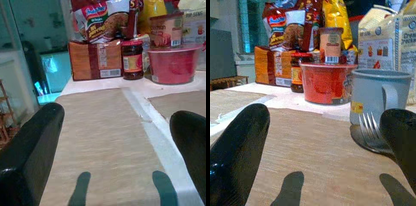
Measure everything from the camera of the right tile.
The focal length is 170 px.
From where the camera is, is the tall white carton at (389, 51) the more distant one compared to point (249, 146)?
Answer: yes
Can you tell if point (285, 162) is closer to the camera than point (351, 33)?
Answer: yes
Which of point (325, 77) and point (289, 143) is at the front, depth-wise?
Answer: point (289, 143)
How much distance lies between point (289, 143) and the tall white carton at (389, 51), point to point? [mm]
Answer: 266
